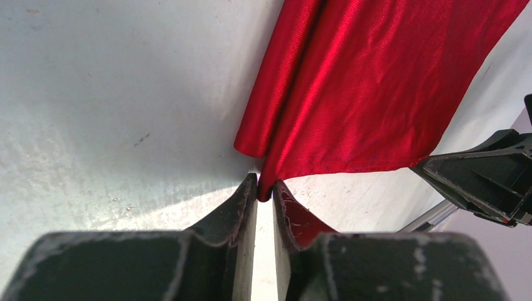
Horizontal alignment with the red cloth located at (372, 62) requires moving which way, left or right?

Right, I think.

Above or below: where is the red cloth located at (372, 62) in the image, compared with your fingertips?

In the image, the red cloth located at (372, 62) is above the fingertips.

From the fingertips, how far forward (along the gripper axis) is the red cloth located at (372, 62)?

Something like 6.3 cm.

